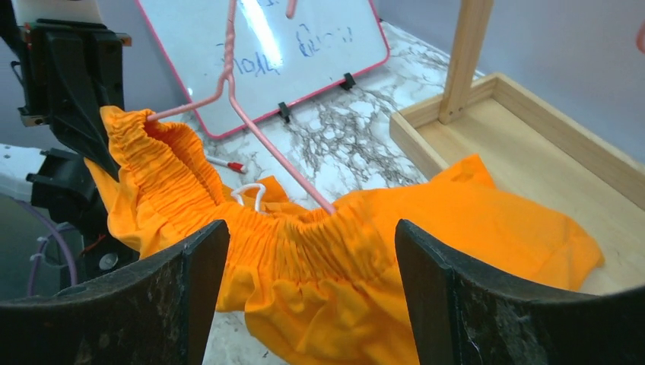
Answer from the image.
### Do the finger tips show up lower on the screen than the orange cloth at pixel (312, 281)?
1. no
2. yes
1.

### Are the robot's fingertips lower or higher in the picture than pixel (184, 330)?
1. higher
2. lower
1.

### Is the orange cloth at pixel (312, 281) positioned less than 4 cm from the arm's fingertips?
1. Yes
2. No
2.

